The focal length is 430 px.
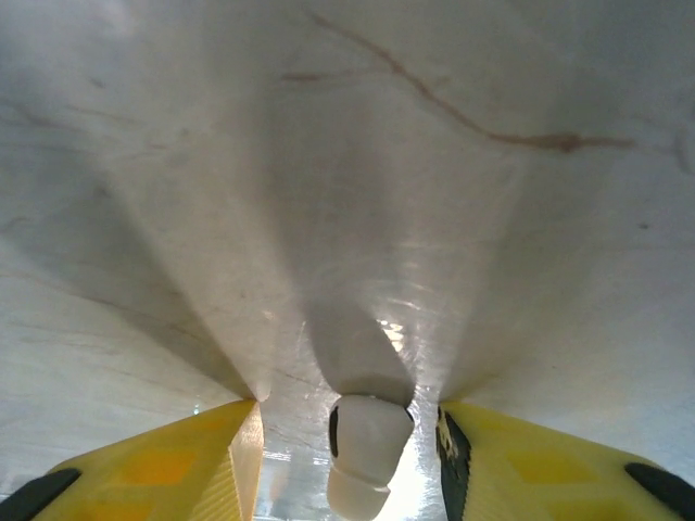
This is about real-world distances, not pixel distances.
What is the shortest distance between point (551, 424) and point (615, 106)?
86 millimetres

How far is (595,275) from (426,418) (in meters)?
0.057

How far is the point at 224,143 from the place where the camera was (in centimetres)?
3.8

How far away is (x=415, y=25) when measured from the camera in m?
0.030

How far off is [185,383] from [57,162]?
5.5 centimetres

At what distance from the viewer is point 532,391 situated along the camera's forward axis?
0.270 ft

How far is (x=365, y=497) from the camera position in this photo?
0.264 feet

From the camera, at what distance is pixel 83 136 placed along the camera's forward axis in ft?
0.123

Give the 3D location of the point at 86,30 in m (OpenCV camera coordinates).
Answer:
(-0.018, -0.017, 0.030)

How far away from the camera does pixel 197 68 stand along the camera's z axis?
0.032 metres

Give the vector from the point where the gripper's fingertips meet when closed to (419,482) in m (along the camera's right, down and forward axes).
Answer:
(0.026, 0.045, 0.060)

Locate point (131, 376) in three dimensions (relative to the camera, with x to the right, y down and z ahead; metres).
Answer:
(-0.040, 0.022, 0.081)

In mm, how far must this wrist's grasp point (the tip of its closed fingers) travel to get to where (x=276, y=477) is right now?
76

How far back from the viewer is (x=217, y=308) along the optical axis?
0.060m

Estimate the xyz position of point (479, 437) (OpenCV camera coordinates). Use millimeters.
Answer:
(23, 30, 72)

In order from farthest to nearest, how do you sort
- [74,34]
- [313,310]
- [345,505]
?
1. [345,505]
2. [313,310]
3. [74,34]

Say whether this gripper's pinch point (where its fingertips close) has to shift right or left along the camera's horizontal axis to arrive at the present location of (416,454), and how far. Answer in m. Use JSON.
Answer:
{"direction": "right", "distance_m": 0.020}

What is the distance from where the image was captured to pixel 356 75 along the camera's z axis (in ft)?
0.107

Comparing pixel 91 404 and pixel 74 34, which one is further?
pixel 91 404

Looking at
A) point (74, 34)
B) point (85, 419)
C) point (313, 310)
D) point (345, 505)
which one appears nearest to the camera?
point (74, 34)

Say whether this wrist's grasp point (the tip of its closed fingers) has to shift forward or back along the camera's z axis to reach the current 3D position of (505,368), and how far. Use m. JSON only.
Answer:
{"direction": "back", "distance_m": 0.018}

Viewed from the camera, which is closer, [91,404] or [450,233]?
[450,233]

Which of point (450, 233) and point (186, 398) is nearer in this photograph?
point (450, 233)

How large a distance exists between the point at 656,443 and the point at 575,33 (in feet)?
0.394

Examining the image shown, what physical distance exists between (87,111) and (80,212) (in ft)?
0.045

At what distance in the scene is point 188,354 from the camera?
0.239ft

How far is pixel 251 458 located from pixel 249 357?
0.083 ft
